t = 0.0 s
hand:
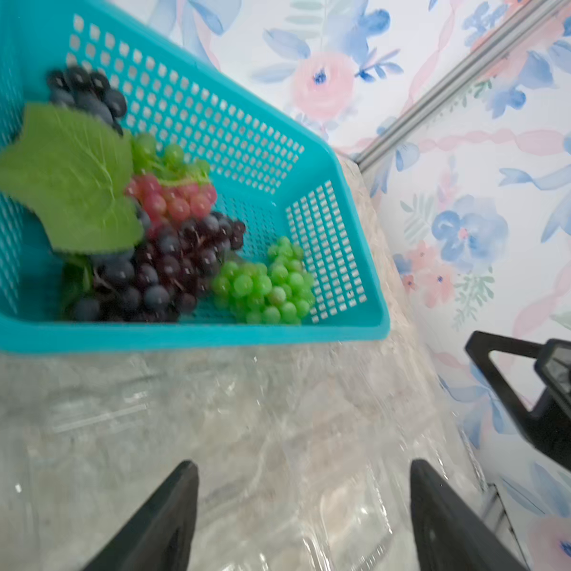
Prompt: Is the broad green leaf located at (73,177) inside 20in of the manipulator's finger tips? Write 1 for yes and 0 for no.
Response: 1

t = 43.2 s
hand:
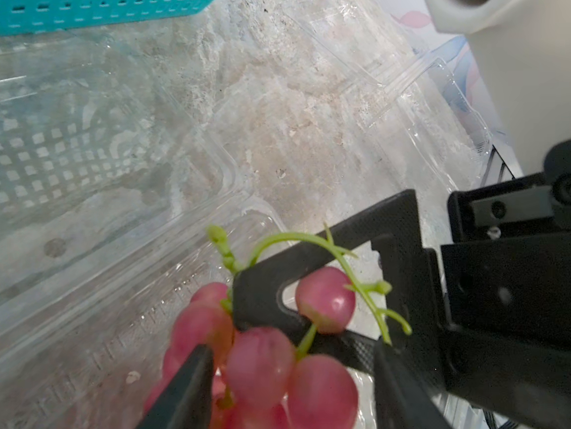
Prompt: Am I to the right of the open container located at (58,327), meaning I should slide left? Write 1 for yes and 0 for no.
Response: 1

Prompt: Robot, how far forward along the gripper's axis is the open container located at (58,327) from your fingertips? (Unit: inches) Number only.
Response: 1.6

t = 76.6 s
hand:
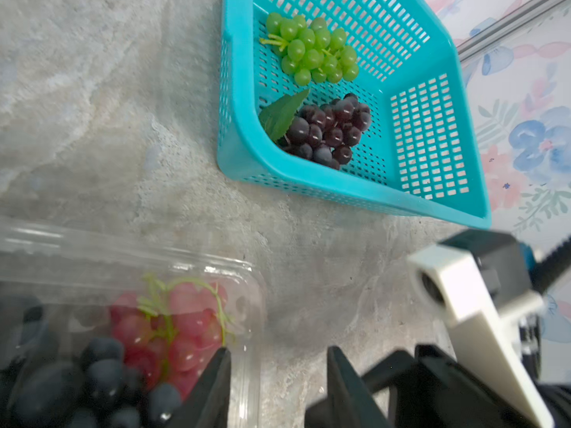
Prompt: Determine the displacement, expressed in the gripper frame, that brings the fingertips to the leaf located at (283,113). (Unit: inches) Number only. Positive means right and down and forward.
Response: [0.1, -2.2, 6.3]

